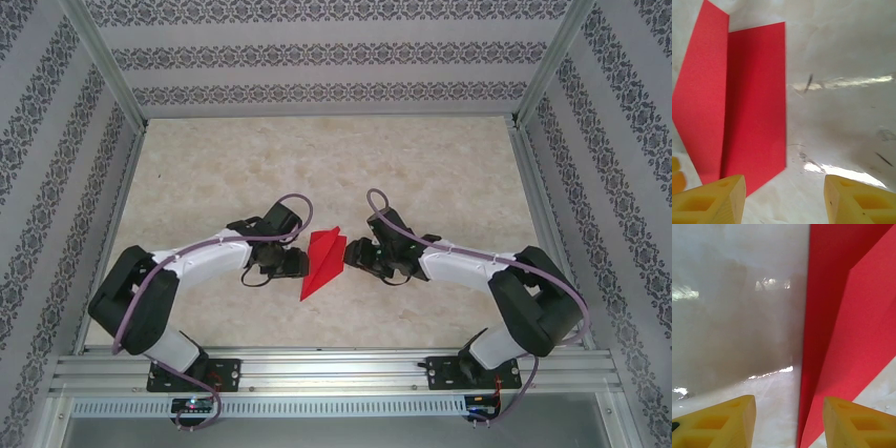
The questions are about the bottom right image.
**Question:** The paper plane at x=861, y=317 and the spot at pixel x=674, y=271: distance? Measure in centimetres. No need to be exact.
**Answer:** Roughly 11 cm in a straight line.

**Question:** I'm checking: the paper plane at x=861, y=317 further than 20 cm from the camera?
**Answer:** no

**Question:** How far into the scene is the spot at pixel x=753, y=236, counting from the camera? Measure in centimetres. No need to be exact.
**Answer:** That's 9 cm.

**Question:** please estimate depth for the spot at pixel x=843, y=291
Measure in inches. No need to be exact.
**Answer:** 4 in, roughly.

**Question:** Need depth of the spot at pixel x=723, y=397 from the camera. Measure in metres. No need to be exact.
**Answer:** Roughly 0.11 m from the viewpoint.

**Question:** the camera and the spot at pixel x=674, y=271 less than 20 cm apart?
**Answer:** yes

